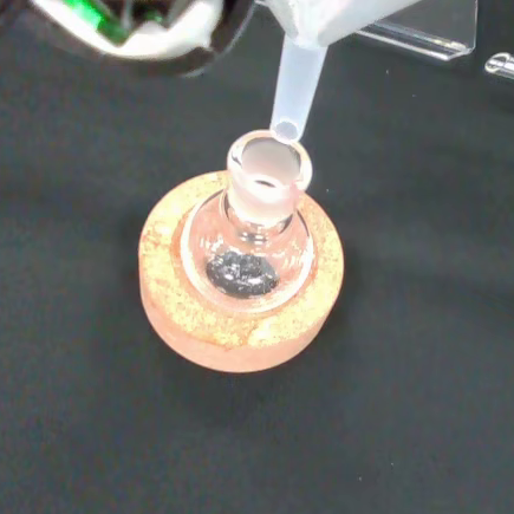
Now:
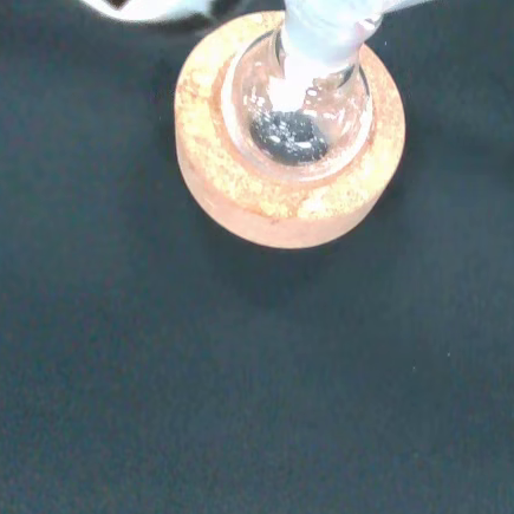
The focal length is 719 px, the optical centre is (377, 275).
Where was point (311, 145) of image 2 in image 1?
[261, 281]
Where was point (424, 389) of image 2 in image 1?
[369, 499]
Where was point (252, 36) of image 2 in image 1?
[208, 192]
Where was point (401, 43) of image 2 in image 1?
[341, 189]
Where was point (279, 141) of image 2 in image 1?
[232, 279]
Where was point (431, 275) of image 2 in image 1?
[373, 392]
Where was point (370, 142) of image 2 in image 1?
[312, 276]
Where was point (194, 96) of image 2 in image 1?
[156, 244]
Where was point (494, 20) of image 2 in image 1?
[422, 167]
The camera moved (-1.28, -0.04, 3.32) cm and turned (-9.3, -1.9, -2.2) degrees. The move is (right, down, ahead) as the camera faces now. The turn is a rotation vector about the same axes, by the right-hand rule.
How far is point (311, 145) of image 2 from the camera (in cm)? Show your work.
Same point in image 1: (261, 281)
Lens distortion: small
With the camera's turn undone = (261, 281) rotated by (9.3, 1.9, 2.2) degrees = (286, 160)
Parallax in x = 286 - 311 = -25 px
Pixels from centre = 286 - 377 = -91 px
Depth = (focal length * move right - pixels from centre * move ahead) / parallax = (719 * (-1.28) - (-91) * 3.32) / (-25) = (-920.32 - (-302.12)) / (-25) = -618.2 / (-25) = 24.7 cm
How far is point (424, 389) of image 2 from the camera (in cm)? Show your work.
Same point in image 1: (369, 499)
Lens distortion: small
With the camera's turn undone = (369, 499) rotated by (9.3, 1.9, 2.2) degrees = (387, 376)
Parallax in x = 387 - 424 = -37 px
Pixels from centre = 387 - 377 = 10 px
Depth = (focal length * move right - pixels from centre * move ahead) / parallax = (719 * (-1.28) - 10 * 3.32) / (-37) = (-920.32 - 33.2) / (-37) = -953.52 / (-37) = 25.8 cm
